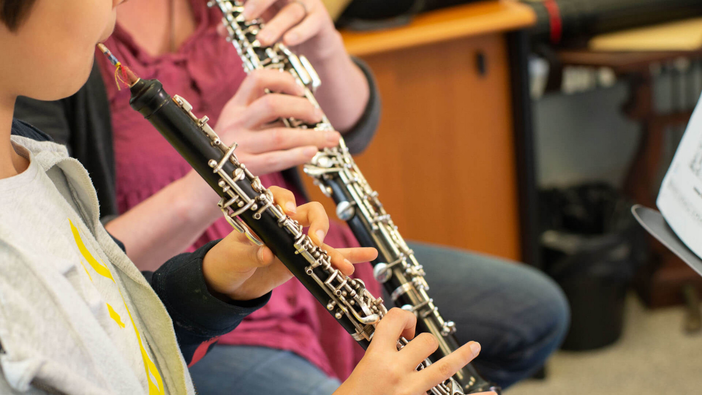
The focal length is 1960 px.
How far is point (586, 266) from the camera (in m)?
2.747
